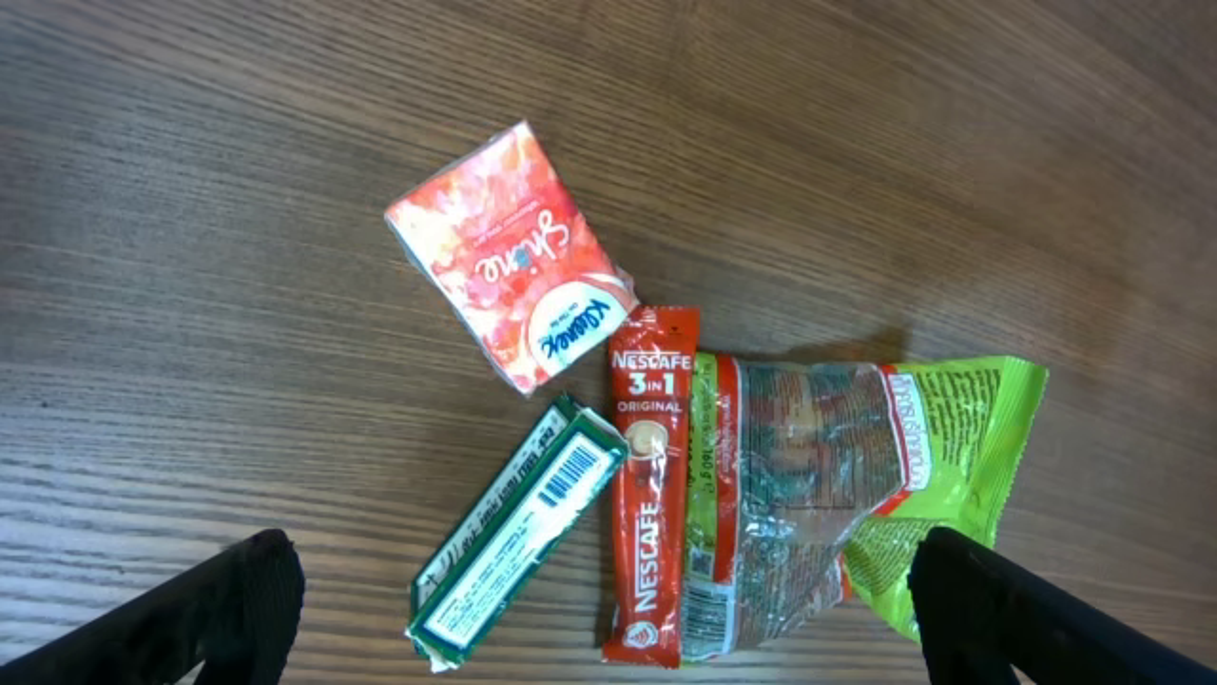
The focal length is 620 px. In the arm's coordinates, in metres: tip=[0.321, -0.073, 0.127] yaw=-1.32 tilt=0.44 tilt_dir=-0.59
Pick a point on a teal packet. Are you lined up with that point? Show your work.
Teal packet: at (567, 457)
Where the gripper would land: (482, 372)
Offset right in the picture ≈ 0.024 m
Offset up in the picture ≈ -0.024 m
Picture right, in the arm's axes = (cos(yaw), sin(yaw)) = (cos(-1.32), sin(-1.32)) = (0.248, -0.969)
Picture up, in the arm's axes = (-sin(yaw), cos(yaw)) = (0.969, 0.248)
Move = offset right · picture right + offset up · picture up = 0.024 · (0.248, -0.969) + (-0.024) · (0.969, 0.248) = (-0.017, -0.029) m
Target = tip + move = (0.321, -0.073) + (-0.017, -0.029) = (0.304, -0.102) m
Distance to move = √((-0.017)² + (-0.029)²) = 0.034 m
Lined up (within 0.02 m)? 0.034 ≥ 0.02, so no
